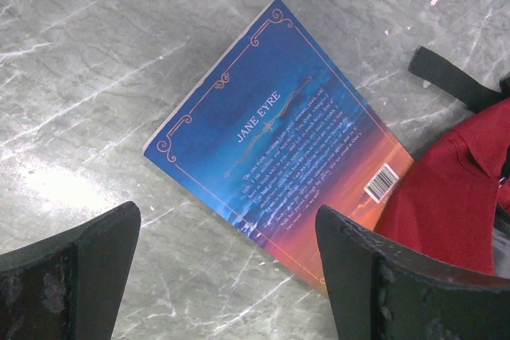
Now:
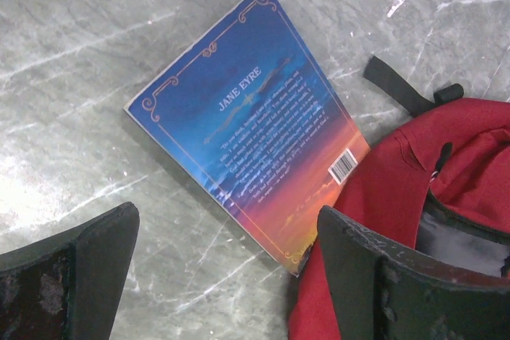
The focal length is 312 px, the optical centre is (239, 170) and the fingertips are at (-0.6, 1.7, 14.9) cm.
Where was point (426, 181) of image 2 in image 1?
[492, 189]
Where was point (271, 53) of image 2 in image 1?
[289, 74]
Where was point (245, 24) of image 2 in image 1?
[259, 47]
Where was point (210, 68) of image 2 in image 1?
[224, 100]
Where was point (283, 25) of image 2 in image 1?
[301, 41]
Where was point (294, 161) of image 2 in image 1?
[324, 184]
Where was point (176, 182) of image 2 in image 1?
[203, 211]
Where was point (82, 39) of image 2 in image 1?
[98, 85]
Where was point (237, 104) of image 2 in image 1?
[256, 133]
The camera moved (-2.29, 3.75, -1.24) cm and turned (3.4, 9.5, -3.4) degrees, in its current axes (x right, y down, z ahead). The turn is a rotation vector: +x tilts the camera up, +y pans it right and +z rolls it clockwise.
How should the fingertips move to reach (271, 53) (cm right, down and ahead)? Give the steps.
Same point in image 1: (289, 74)
Lens distortion: small
Corrected for the turn = (289, 74) rotated by (-3.4, -9.5, 3.4) degrees = (241, 97)
Shift in y = 97 - 53 = 44 px
Pixels from centre = 97 - 170 = -73 px
Depth = (focal length · move down - pixels from centre · move ahead) / shift = (312 · 3.75 - (-73) · (-1.24)) / 44 = (1170 - 90.52) / 44 = 1079.48 / 44 = 24.5 cm
Right of the camera = (x - centre x) · depth / focal length = (271 - 239) · 24.5 / 312 = 2.5 cm
Down from the camera = (y - centre y) · depth / focal length = (53 - 170) · 24.5 / 312 = -9.2 cm
Offset = (right, down, depth) - fingertips = (2.5, -9.2, 24.5) - (-0.6, 1.7, 14.9) = (3.1, -10.9, 9.6) cm
Between the fingers? no
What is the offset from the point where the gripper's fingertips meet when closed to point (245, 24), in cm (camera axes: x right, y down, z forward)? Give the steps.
Same point in image 1: (259, 47)
Lens distortion: small
Corrected for the turn = (259, 47) rotated by (-3.4, -9.5, 3.4) degrees = (214, 68)
Shift in y = 68 - 24 = 44 px
Pixels from centre = 68 - 170 = -102 px
Depth = (focal length · move down - pixels from centre · move ahead) / shift = (312 · 3.75 - (-102) · (-1.24)) / 44 = (1170 - 126.48) / 44 = 1043.52 / 44 = 23.7 cm
Right of the camera = (x - centre x) · depth / focal length = (245 - 239) · 23.7 / 312 = 0.5 cm
Down from the camera = (y - centre y) · depth / focal length = (24 - 170) · 23.7 / 312 = -11.1 cm
Offset = (right, down, depth) - fingertips = (0.5, -11.1, 23.7) - (-0.6, 1.7, 14.9) = (1.1, -12.8, 8.8) cm
Between the fingers? no
